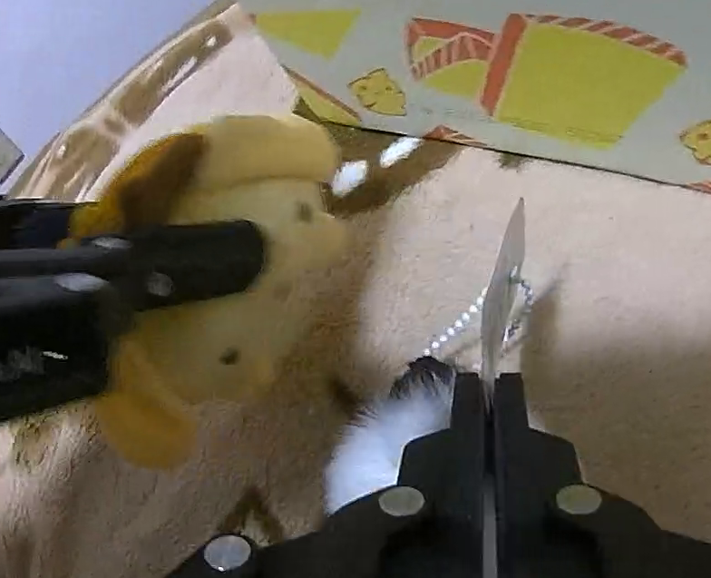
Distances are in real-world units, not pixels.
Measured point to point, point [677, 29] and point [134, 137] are 326 mm apart.
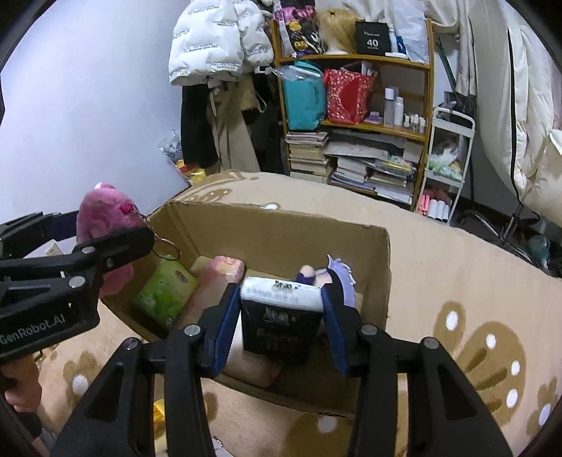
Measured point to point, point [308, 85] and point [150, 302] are 926 mm apart.
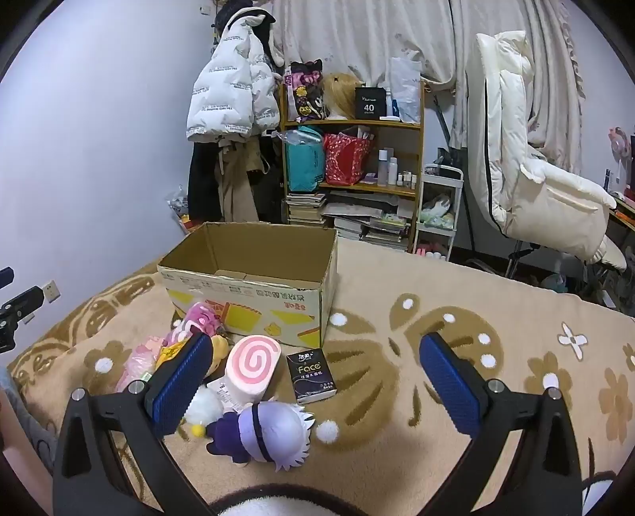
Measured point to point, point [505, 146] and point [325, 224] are 955 mm apart.
